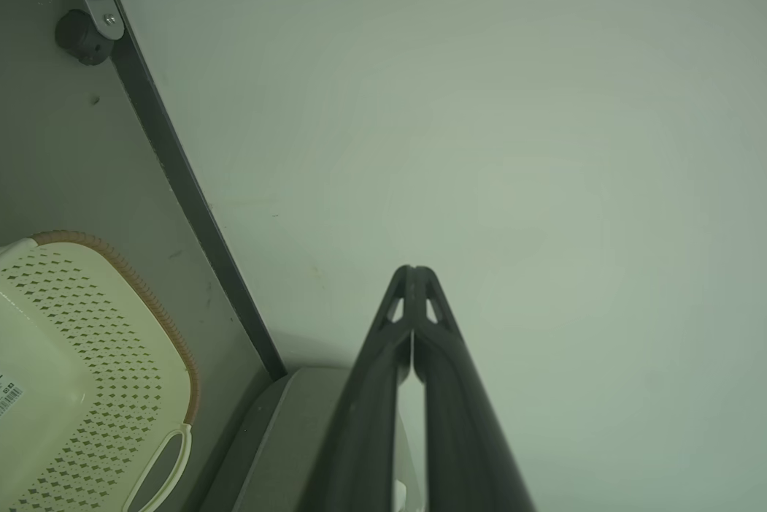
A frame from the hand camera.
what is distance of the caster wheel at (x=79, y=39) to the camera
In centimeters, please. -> 42.3 cm.
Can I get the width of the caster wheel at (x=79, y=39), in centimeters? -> 6.9 cm.
